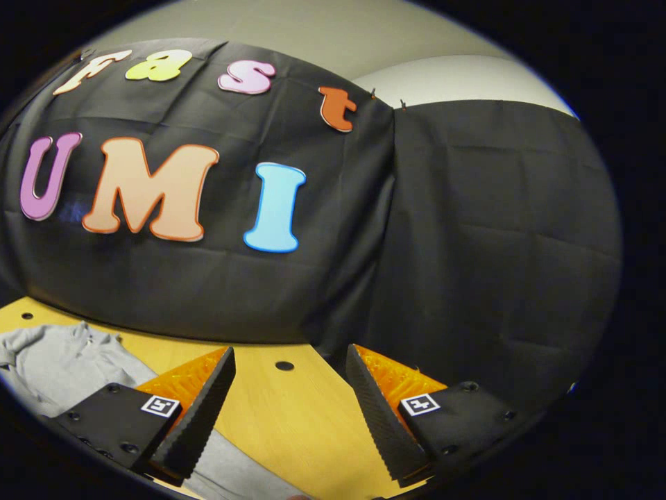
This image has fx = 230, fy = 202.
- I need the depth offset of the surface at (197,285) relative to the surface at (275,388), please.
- by 10.7 centimetres
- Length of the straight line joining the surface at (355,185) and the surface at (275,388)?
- Estimated: 82.2 centimetres.
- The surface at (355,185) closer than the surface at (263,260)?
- no
